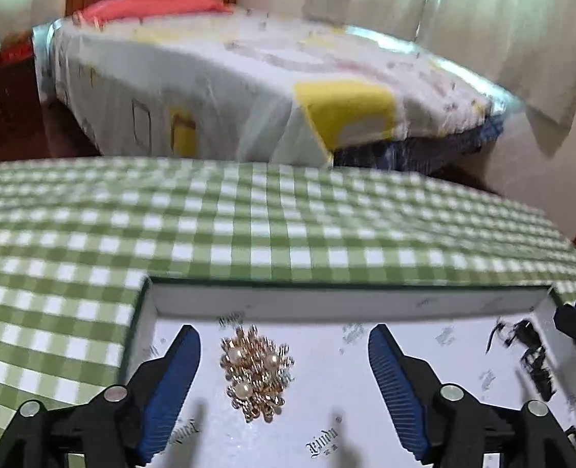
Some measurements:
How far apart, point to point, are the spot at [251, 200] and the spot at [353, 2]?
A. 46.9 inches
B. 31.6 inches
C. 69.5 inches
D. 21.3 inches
C.
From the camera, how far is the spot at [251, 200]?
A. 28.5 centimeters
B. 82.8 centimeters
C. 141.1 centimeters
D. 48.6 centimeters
A.
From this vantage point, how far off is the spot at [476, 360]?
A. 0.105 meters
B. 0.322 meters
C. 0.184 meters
C.
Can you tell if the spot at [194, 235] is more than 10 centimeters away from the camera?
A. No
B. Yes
B.
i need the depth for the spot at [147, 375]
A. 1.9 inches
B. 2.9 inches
B.
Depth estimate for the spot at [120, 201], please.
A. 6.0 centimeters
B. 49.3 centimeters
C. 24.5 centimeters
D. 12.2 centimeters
C.
